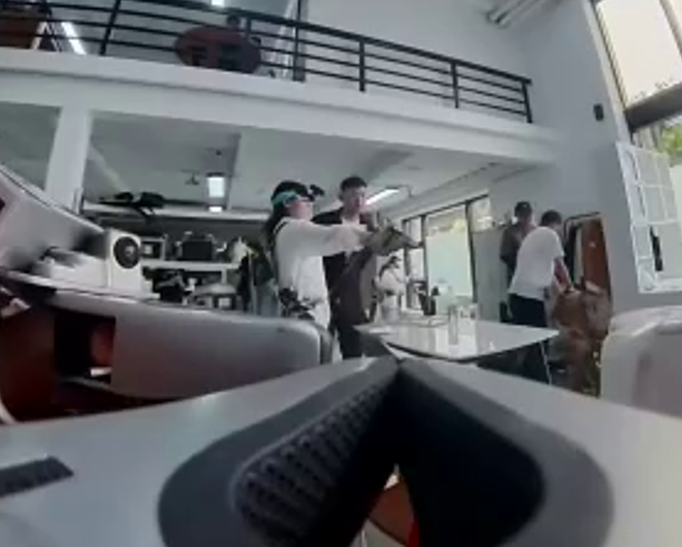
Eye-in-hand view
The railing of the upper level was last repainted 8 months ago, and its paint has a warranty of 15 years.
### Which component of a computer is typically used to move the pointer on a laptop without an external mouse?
The touchpad.

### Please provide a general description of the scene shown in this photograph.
The photograph shows a bright indoor space with white walls, an upper level and several people standing in the background. Two people stand close together near a light-coloured table, while others are gathered farther to the right. Dark and grey parts of a device fill the foreground.

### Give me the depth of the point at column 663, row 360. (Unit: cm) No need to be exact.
The point at column 663, row 360 sits about 27 cm away.

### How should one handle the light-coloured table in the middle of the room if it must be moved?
It should be cleared first and then lifted by two people from opposite ends.

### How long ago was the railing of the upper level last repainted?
8 months ago.

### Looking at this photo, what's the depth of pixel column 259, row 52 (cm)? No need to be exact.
Around 274 cm.

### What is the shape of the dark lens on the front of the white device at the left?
It is round.

